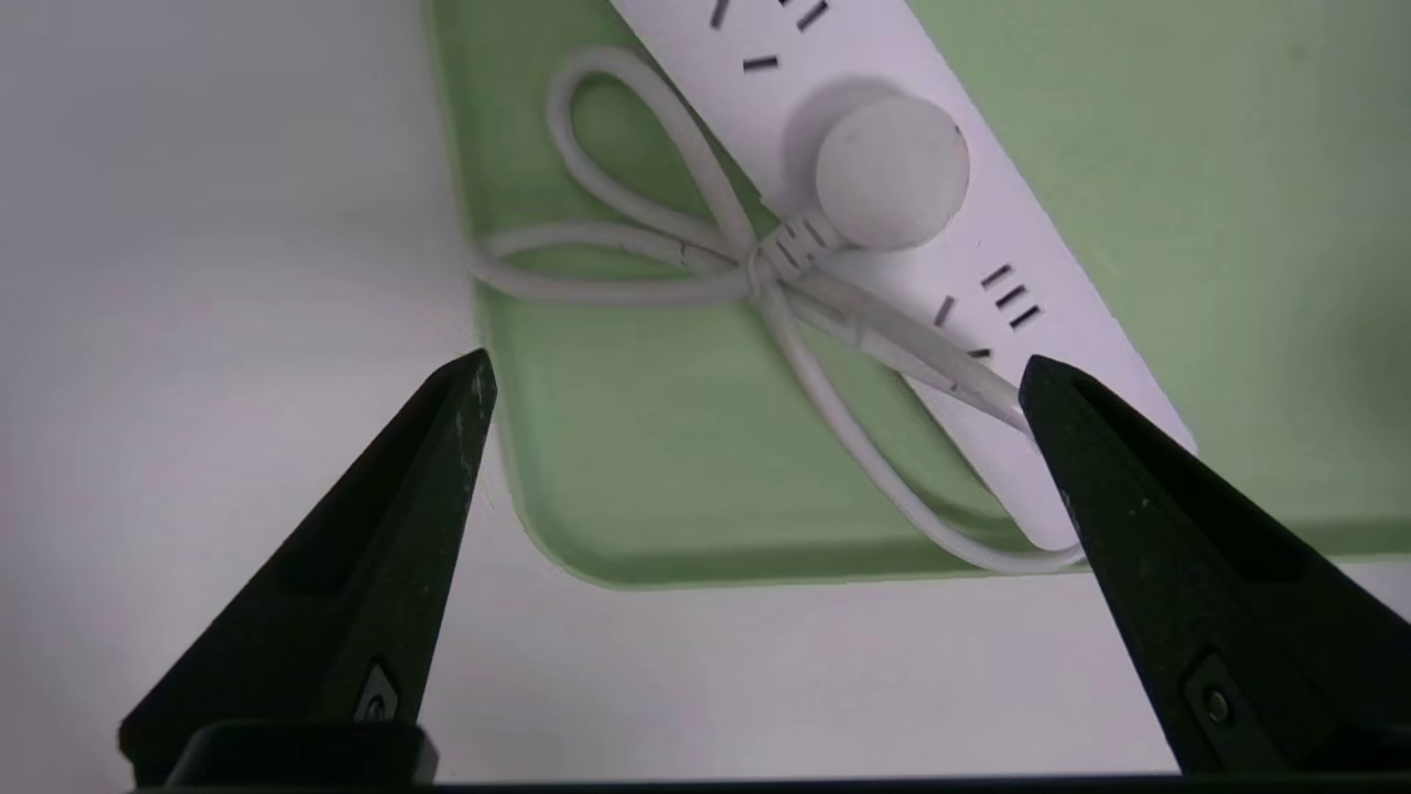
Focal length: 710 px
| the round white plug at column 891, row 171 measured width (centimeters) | 3 |
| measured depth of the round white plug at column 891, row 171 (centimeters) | 14 |
